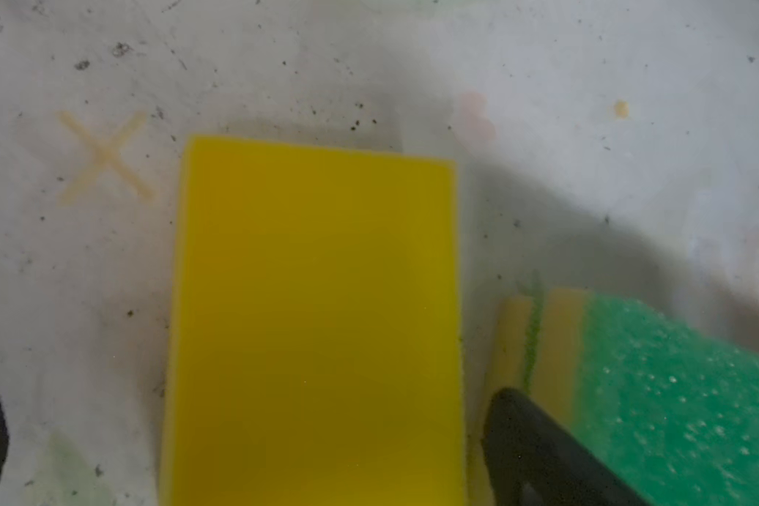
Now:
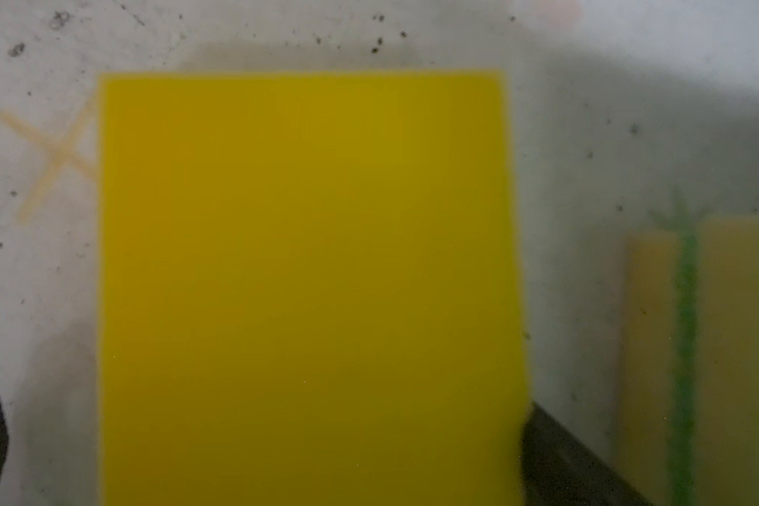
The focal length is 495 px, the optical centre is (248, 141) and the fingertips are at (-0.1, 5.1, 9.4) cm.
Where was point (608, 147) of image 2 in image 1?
[498, 233]
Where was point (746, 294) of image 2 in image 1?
[565, 338]
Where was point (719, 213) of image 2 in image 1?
[557, 285]
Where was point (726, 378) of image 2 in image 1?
[546, 391]
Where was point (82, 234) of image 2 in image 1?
[111, 223]
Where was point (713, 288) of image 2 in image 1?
[547, 334]
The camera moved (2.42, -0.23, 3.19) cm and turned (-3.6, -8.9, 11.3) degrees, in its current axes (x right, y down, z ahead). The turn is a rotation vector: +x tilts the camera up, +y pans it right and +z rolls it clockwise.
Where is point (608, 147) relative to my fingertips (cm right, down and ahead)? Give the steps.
In image 1: (498, 233)
Lens distortion: small
Without the rotation = (498, 233) rotated by (3.6, 8.9, -11.3) degrees = (613, 146)
Disparity in x = 613 - 608 = 5 px, too small to triangulate
Depth ≈ 11.3 cm
Right of the camera = (x - centre x) · depth / focal length = (608 - 248) · 11.3 / 495 = 8.2 cm
Down from the camera = (y - centre y) · depth / focal length = (147 - 141) · 11.3 / 495 = 0.1 cm
Offset = (right, down, depth) - fingertips = (8.2, 0.1, 11.3) - (-0.1, 5.1, 9.4) = (8.3, -5.0, 1.9) cm
Between the fingers? no
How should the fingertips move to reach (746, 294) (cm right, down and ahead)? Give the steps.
In image 1: (565, 338)
Lens distortion: small, but non-square pixels can throw off triangulation
Depth ≈ 7.8 cm
Right of the camera ≈ 7.9 cm
Down from the camera ≈ 2.2 cm
Offset = (right, down, depth) - fingertips = (7.9, 2.2, 7.8) - (-0.1, 5.1, 9.4) = (8.0, -2.9, -1.6) cm
Between the fingers? no
